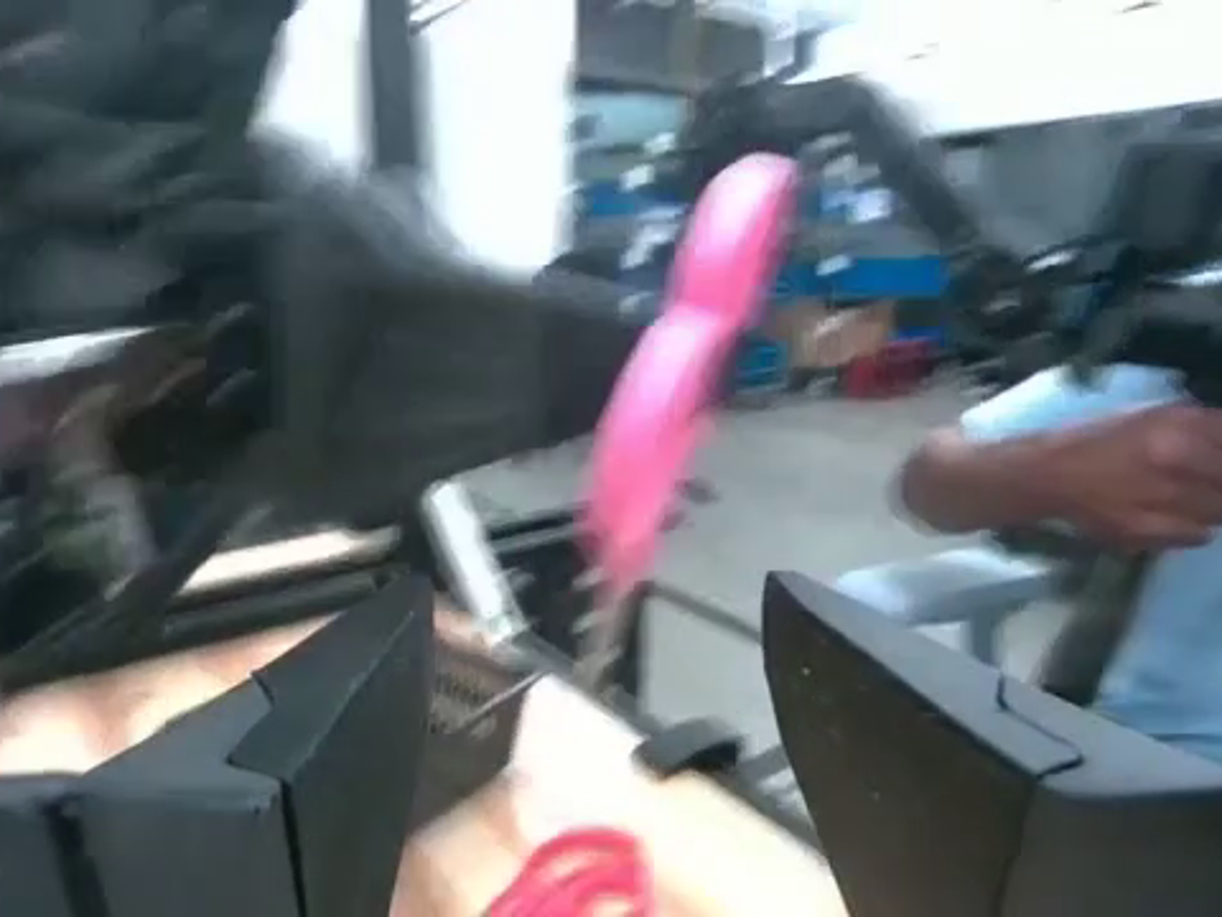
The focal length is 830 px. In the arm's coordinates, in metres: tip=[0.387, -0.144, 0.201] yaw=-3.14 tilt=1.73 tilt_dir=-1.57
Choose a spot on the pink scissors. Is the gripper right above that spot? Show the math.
Pink scissors: at (673, 383)
Spot straight below the gripper: below the picture
Offset right in the picture ≈ 0.012 m
Offset up in the picture ≈ 0.025 m
Picture right, in the arm's axes = (cos(yaw), sin(yaw)) = (cos(-3.14), sin(-3.14)) = (-1.000, -0.002)
Picture up, in the arm's axes = (-sin(yaw), cos(yaw)) = (0.002, -1.000)
Move = offset right × picture right + offset up × picture up = 0.012 × (-1.000, -0.002) + 0.025 × (0.002, -1.000) = (-0.012, -0.025) m
New position = tip + move = (0.387, -0.144) + (-0.012, -0.025) = (0.375, -0.169) m
Length of the move = √((-0.012)² + (-0.025)²) = 0.028 m
Lined up (within 0.02 m)? 0.028 ≥ 0.02, so no
